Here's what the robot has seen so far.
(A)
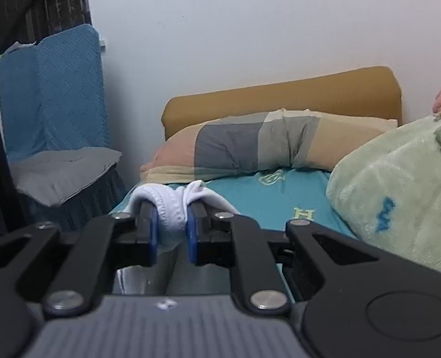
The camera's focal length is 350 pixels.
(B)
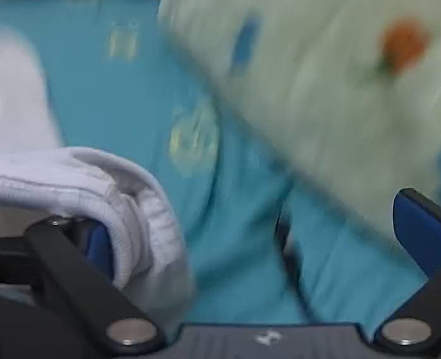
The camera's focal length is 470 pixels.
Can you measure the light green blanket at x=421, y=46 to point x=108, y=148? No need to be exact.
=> 25 cm
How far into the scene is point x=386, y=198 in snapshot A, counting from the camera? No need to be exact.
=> 45 cm
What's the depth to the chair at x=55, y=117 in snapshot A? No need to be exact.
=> 128 cm
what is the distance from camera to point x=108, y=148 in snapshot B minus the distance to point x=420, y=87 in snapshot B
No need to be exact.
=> 11 cm
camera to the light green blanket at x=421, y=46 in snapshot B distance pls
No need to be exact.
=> 29 cm
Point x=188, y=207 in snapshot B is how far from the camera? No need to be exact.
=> 33 cm
